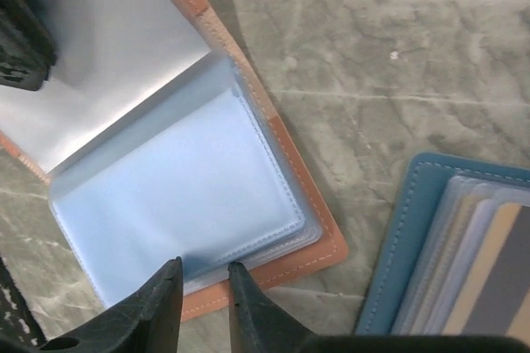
Which side would I find the tan cover at pixel x=322, y=254 on relative to my fingers, left or right?

right

So how far away from us is the tan cover at pixel x=322, y=254 in this picture, in inches?

6.2

